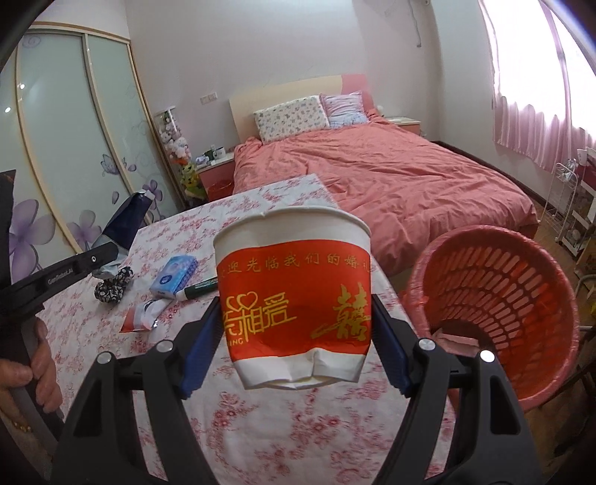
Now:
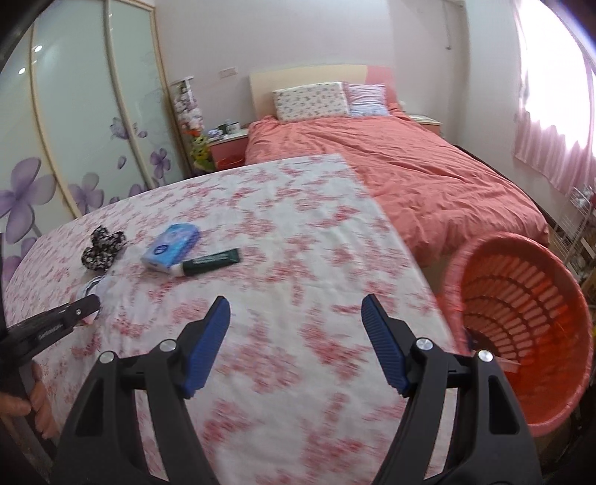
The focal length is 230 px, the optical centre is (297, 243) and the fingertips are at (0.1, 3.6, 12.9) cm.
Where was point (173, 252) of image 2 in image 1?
[176, 280]
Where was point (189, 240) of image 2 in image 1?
[188, 269]
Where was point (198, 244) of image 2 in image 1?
[197, 272]
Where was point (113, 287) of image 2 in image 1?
[127, 315]
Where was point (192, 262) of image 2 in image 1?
[193, 287]
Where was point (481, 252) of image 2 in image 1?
[447, 247]
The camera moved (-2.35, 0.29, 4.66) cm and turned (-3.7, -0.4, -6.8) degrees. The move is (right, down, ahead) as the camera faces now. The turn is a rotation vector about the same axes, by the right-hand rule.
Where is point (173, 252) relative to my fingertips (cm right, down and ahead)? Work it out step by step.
In image 1: (176, 280)
Lens distortion: too large to triangulate
Depth ≈ 24.6 cm
Right of the camera ≈ -14.8 cm
Down from the camera ≈ 1.0 cm
From the fingertips = (right, down, depth) - fingertips = (-14.8, 1.0, 24.6) - (0.1, 3.6, 12.9) = (-14.9, -2.6, 11.7) cm
Between the fingers? no
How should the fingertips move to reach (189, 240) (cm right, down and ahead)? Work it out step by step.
In image 1: (188, 269)
Lens distortion: small
Corrected for the turn = (188, 269) rotated by (3.7, 0.4, 6.8) degrees = (189, 241)
Disparity in y = 241 - 240 = 1 px, too small to triangulate
Depth ≈ 26.8 cm
Right of the camera ≈ -13.7 cm
Down from the camera ≈ -0.4 cm
From the fingertips = (right, down, depth) - fingertips = (-13.7, -0.4, 26.8) - (0.1, 3.6, 12.9) = (-13.8, -4.0, 13.9) cm
Between the fingers? no
